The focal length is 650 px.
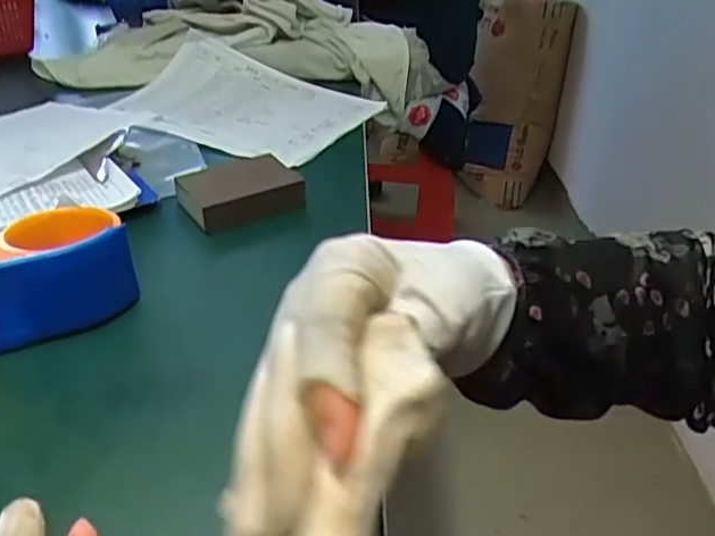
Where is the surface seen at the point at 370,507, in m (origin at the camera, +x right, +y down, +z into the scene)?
(0.003, 0.058, 0.157)

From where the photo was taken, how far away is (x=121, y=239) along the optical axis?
0.430m

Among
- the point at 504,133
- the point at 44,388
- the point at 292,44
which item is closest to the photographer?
the point at 44,388

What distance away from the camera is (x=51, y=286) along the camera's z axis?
0.399 m

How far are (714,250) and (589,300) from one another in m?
0.100

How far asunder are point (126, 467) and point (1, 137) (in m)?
0.480

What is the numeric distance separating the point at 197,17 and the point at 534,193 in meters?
1.949

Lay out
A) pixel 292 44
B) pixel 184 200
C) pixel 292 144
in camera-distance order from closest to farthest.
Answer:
pixel 184 200
pixel 292 144
pixel 292 44

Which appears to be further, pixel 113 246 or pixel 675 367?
pixel 113 246

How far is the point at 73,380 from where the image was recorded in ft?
1.252

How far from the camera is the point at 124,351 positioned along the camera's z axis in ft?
1.355

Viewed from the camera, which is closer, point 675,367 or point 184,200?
point 675,367

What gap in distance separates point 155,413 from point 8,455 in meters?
0.078

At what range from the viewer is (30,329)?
15.93 inches

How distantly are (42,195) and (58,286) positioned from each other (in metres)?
0.186

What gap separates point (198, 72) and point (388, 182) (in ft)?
4.588

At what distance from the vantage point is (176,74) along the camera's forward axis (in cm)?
84.9

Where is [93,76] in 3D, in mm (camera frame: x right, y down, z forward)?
(-362, -263, 868)

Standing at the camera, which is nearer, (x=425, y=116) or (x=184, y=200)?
(x=184, y=200)

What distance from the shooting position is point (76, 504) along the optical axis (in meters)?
0.319

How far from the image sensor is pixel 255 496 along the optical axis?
17.9 centimetres

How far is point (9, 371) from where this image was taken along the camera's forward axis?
0.385 meters

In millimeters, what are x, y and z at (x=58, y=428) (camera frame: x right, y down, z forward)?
(-166, 89, 349)
